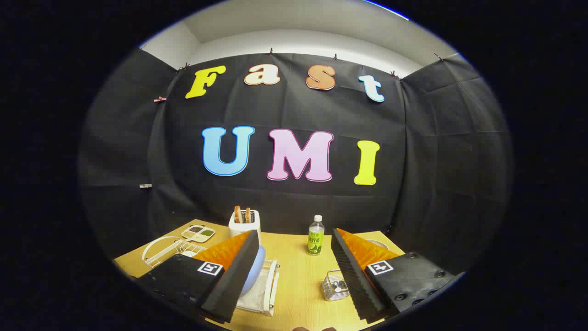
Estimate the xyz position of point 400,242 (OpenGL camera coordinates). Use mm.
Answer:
(741, -590, -786)

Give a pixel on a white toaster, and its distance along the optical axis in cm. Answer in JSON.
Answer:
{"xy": [245, 227], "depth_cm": 46.4}

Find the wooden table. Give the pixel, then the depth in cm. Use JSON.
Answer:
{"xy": [298, 280], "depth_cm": 36.5}

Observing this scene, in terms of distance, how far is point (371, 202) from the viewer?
0.825 m

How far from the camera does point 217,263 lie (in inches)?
2.76

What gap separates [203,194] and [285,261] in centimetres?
57.6

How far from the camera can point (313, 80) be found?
0.716 m

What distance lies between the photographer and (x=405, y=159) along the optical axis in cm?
85.1

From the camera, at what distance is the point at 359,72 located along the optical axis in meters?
0.754

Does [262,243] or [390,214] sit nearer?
[262,243]

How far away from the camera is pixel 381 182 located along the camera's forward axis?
2.709 feet

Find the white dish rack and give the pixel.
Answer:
[265,293]

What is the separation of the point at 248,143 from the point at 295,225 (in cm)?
54.9

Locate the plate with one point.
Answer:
(251, 274)

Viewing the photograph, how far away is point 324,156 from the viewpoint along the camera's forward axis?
2.473 feet

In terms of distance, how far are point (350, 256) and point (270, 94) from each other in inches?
32.53

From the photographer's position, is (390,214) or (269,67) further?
(390,214)

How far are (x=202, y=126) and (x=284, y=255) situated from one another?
83.1 centimetres

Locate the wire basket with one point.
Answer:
(336, 285)

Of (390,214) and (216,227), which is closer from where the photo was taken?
(216,227)

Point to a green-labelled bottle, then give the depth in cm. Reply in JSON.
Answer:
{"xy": [315, 236], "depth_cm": 50.3}

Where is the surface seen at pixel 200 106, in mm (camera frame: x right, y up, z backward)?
(-561, 429, -649)

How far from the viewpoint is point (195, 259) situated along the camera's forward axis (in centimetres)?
6.1
